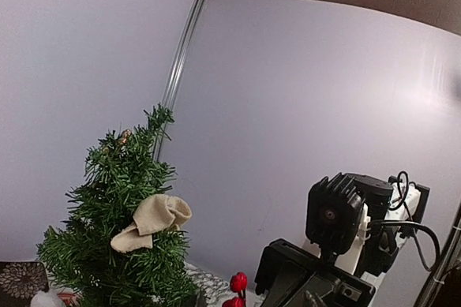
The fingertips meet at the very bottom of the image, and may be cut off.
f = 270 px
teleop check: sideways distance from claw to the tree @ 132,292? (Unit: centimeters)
Around 12.7 centimeters left.
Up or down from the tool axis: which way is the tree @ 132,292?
The gripper should go down.
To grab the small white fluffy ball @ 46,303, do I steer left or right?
From what I can see, left.
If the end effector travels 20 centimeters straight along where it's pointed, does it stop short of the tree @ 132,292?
No.
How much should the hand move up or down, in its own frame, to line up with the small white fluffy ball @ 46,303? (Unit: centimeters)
You'd move 15.2 centimeters down.
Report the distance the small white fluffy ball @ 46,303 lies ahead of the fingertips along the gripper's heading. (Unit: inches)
The small white fluffy ball @ 46,303: 2.8 inches.
